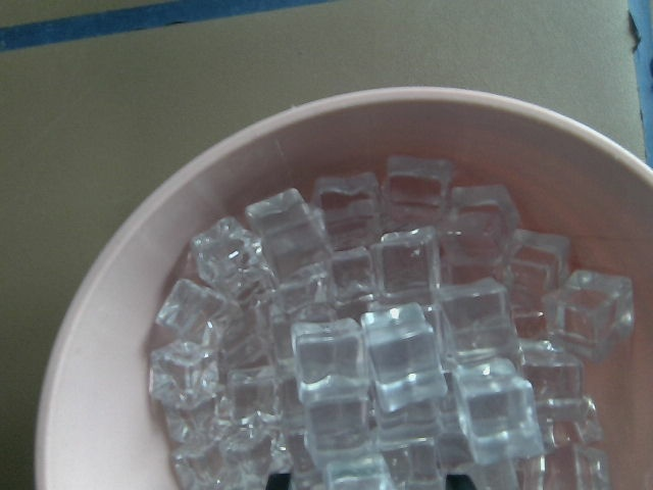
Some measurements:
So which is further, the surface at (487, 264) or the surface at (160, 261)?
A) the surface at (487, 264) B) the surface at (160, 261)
A
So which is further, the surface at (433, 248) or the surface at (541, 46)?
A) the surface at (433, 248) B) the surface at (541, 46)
B
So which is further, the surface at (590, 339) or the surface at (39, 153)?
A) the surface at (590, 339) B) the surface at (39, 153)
B
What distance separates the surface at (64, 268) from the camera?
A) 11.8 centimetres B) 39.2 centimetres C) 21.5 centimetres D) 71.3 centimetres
C
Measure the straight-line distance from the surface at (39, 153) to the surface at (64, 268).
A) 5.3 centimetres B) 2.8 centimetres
A
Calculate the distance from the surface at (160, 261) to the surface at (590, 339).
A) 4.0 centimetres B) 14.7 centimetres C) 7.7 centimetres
B
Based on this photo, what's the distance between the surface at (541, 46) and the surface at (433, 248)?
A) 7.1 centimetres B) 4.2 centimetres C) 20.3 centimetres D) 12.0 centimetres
D
